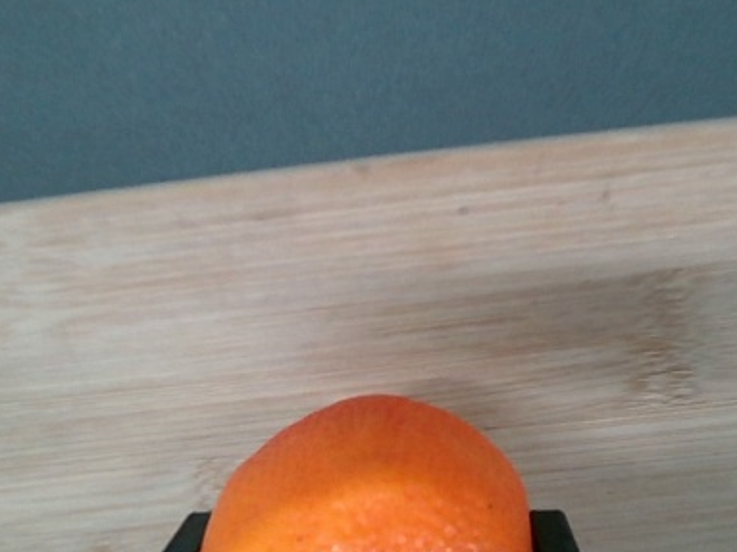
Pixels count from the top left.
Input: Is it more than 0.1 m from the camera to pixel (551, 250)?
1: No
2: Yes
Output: 2
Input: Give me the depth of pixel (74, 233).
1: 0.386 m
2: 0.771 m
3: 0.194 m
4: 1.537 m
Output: 3
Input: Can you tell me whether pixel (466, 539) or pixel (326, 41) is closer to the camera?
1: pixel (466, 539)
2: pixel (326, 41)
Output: 1
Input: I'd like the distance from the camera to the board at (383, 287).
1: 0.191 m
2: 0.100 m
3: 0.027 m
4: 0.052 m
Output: 1
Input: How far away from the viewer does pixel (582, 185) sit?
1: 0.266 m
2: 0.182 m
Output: 2
